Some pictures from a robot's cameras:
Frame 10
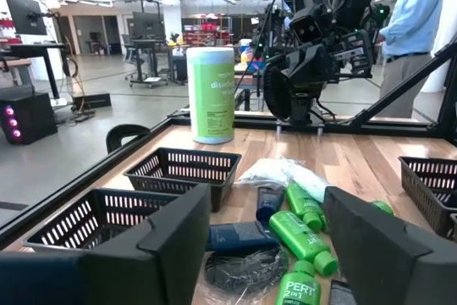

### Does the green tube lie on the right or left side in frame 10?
right

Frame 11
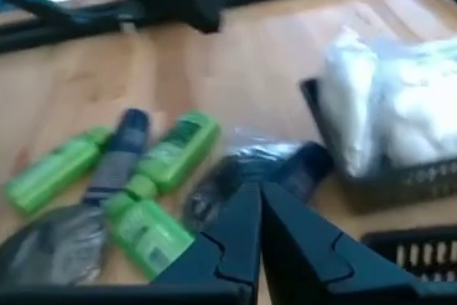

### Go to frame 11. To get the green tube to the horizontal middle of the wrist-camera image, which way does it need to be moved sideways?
right

